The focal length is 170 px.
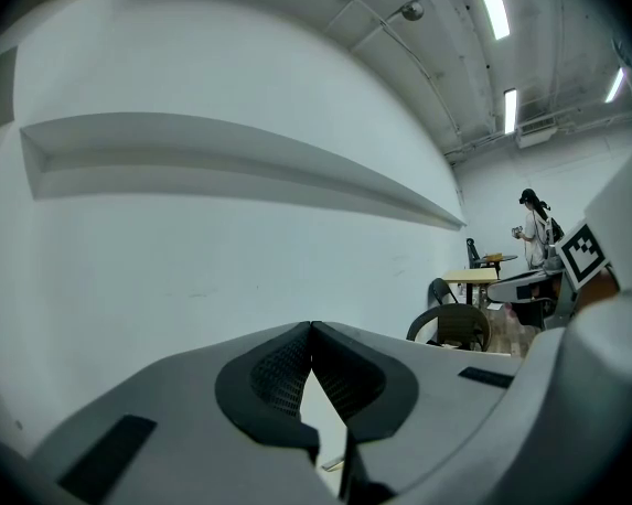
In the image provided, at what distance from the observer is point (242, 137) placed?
398 millimetres

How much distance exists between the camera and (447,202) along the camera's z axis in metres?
1.88

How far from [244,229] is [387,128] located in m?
1.21

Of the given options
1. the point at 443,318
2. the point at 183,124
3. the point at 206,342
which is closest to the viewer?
the point at 183,124

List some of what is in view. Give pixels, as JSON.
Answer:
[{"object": "person", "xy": [535, 230]}]

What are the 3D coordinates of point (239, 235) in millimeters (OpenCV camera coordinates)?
(-237, -52, 488)

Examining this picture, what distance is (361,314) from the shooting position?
0.80 metres

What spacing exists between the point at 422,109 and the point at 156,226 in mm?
3580

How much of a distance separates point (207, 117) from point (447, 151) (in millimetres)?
4980

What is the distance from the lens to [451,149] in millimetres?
2984

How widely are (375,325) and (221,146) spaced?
3.485 ft

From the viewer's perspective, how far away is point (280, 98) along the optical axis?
0.44 m

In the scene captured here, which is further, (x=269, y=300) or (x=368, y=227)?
(x=368, y=227)

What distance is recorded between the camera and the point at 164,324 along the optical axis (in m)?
0.34

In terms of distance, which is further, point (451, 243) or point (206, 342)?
point (451, 243)

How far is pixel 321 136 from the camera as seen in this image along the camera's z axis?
20.88 inches

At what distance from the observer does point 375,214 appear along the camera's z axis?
958 mm

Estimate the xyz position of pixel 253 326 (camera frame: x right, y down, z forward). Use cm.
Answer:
(-19.6, 23.8, 48.7)
